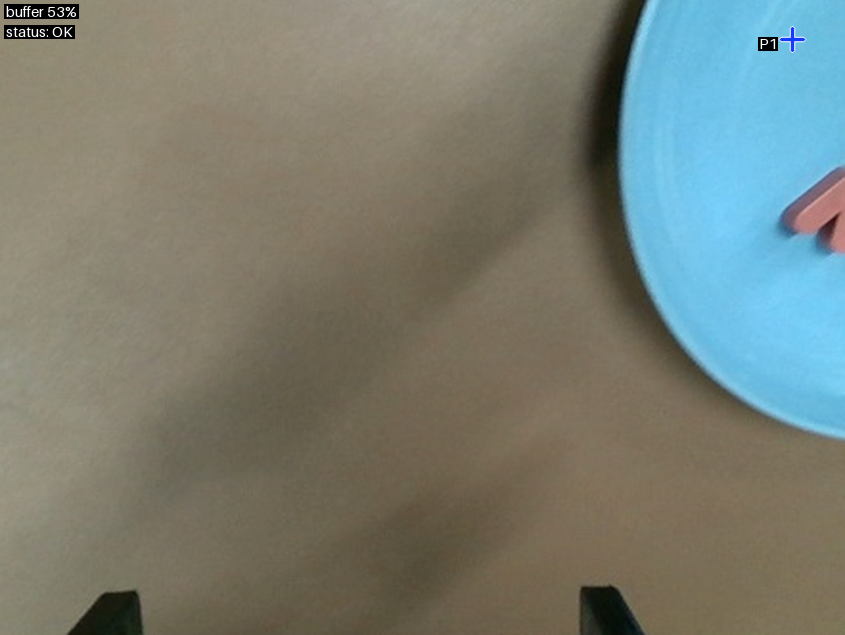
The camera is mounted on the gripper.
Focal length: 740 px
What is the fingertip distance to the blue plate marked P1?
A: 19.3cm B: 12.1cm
A
